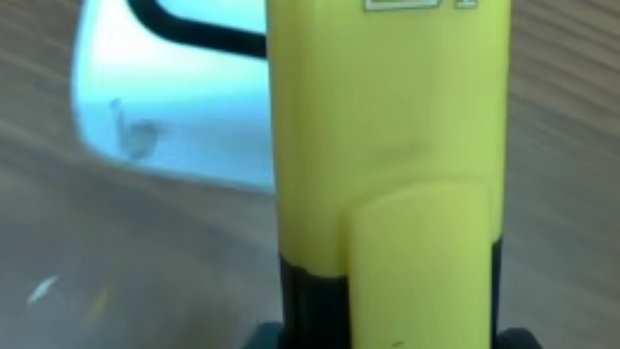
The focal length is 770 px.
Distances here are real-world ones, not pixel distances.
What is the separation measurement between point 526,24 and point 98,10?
0.511 ft

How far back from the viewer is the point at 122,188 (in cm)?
24.5

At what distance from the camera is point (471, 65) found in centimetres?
7.5

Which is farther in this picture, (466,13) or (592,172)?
(592,172)

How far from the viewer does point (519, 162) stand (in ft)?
0.864

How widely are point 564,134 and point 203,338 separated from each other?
13.9cm

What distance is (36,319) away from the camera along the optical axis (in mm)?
237

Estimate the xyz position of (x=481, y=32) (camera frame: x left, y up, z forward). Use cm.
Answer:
(-1.7, 1.4, 7.4)

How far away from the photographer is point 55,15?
9.88 inches

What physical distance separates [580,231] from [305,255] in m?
0.207

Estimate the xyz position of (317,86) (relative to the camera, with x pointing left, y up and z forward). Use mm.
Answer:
(-1, 8, 72)

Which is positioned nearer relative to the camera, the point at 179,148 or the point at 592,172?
the point at 179,148

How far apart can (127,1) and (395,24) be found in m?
0.129

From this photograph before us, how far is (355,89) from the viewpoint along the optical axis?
7.3 centimetres

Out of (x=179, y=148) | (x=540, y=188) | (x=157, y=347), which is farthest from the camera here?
(x=540, y=188)

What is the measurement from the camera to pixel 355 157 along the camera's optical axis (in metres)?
0.075

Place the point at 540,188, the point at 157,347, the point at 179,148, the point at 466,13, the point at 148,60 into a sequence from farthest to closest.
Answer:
the point at 540,188, the point at 157,347, the point at 179,148, the point at 148,60, the point at 466,13

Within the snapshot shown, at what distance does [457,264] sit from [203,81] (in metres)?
0.123

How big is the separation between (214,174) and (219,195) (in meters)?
0.017

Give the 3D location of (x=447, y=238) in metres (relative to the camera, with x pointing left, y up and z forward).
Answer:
(-0.014, -0.006, 0.079)

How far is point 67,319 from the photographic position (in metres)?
0.238

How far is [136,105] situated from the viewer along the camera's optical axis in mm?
198

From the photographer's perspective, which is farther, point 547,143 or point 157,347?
point 547,143
